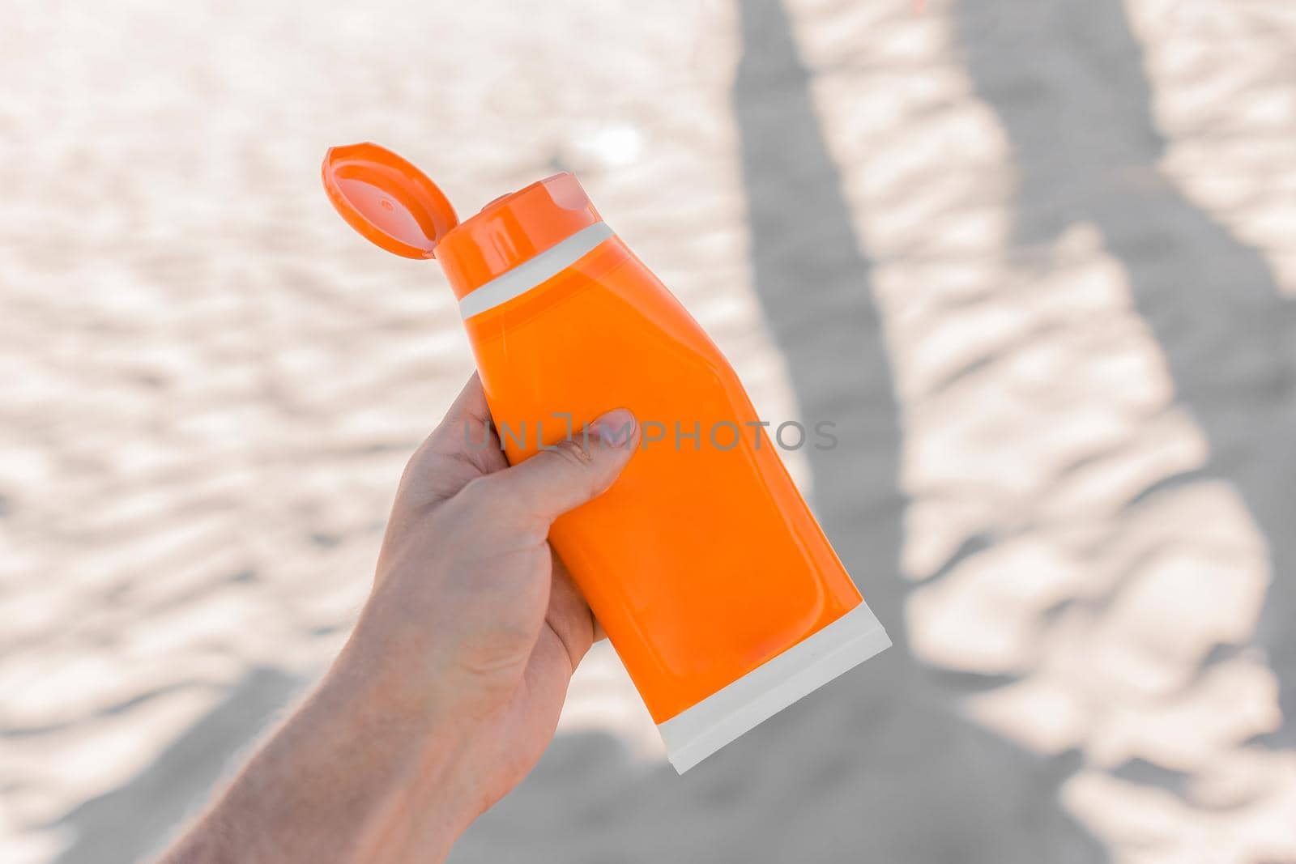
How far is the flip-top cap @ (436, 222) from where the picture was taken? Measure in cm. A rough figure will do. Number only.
37
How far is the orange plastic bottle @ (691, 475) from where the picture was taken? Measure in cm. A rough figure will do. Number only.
36
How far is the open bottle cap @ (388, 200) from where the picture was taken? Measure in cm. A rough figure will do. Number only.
36
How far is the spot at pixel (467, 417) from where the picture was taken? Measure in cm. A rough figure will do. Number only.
42
